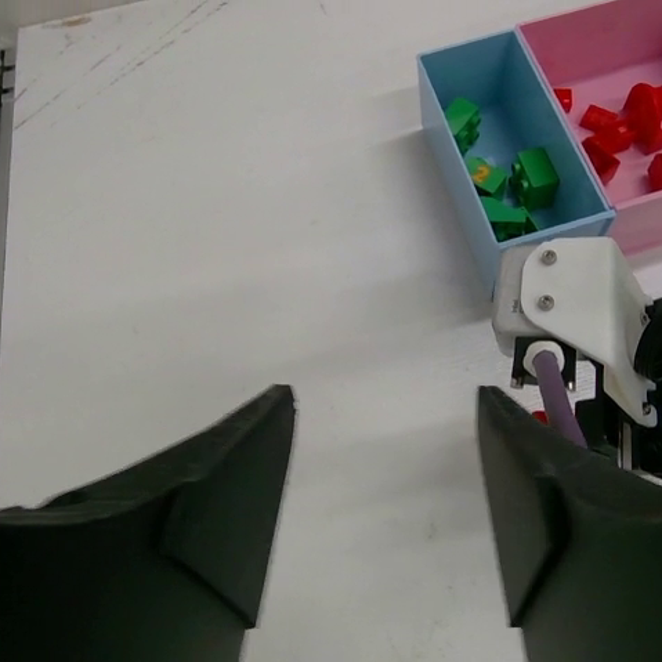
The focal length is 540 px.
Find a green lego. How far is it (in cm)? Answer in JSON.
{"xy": [532, 178], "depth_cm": 37.6}
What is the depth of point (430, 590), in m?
0.32
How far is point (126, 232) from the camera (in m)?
0.42
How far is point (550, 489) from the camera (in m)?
0.08
